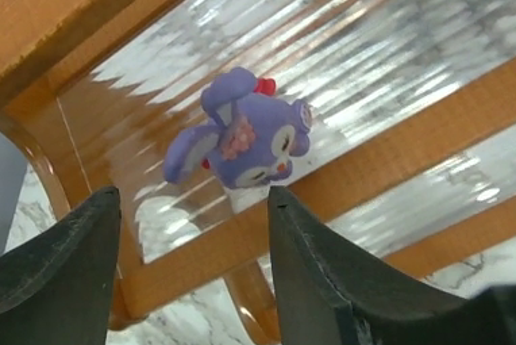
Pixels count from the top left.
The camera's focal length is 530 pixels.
Estimate the left/right move needed to align the gripper with the purple bunny toy at (241, 141). (Unit: mm) Just the number. Positive means right.
+15
What is the forward (approach-axis) distance from the jaw tips to the purple bunny toy at (241, 141) in mm? Just the number.
28
